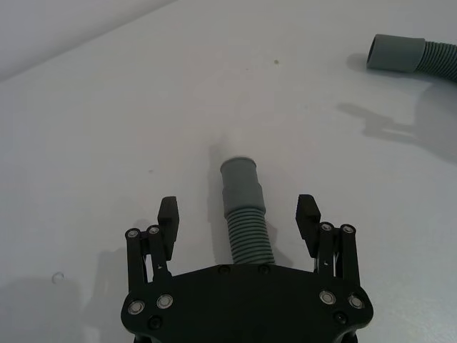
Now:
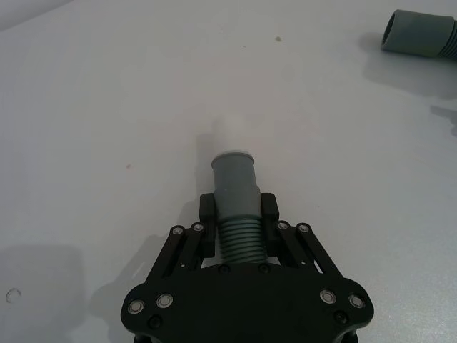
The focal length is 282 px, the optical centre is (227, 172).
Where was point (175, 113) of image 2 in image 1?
[190, 131]
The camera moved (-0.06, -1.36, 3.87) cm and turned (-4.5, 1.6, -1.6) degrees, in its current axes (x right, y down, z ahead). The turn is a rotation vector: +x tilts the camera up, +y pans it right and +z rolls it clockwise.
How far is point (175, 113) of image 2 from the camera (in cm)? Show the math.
In image 1: (190, 131)
Lens distortion: small
Without the rotation = (190, 131) rotated by (4.5, -1.6, 1.6) degrees = (183, 107)
Parallax in x = 183 - 175 = 8 px, too small to triangulate
Estimated depth ≈ 19.9 cm
